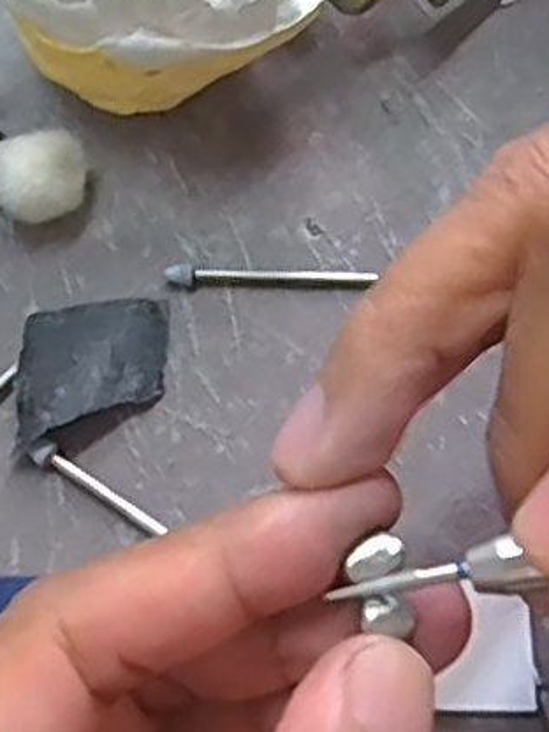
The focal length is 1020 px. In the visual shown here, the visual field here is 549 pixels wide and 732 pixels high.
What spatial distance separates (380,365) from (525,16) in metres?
0.135

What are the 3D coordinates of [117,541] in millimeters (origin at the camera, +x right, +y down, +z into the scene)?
(-28, 31, 187)

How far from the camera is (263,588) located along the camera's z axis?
128mm

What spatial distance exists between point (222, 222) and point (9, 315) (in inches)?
1.82

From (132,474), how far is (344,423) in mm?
73

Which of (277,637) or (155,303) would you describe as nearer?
(277,637)

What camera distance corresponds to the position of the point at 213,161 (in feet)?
0.704

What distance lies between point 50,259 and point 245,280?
0.132 feet

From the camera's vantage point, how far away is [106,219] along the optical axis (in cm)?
21.0

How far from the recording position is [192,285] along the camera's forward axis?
20.3cm

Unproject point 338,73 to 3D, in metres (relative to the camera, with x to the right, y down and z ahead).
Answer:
(0.014, -0.066, 0.223)

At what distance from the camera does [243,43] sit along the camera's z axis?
0.614 feet

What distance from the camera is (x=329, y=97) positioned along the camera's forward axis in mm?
220

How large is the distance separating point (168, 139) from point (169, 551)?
0.114m

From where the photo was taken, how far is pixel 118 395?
19.1cm

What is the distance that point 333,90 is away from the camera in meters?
0.221

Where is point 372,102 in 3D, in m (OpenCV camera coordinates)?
(0.021, -0.058, 0.220)

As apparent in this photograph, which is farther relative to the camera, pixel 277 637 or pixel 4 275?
pixel 4 275

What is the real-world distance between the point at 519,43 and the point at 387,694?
156 mm

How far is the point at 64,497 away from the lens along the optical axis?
18.9cm
